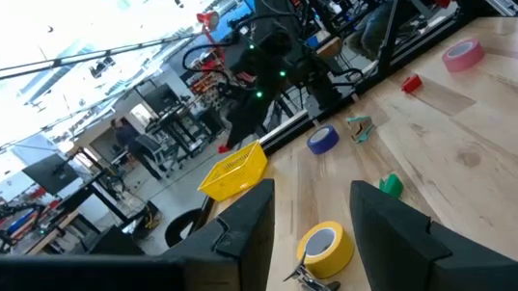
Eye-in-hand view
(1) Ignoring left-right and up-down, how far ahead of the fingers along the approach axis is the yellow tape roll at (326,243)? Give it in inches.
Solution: 7.7
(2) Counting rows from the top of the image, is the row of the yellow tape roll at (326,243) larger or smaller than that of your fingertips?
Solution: larger
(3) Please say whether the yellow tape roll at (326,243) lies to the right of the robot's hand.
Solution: yes
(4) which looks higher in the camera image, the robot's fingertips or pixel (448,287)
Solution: the robot's fingertips
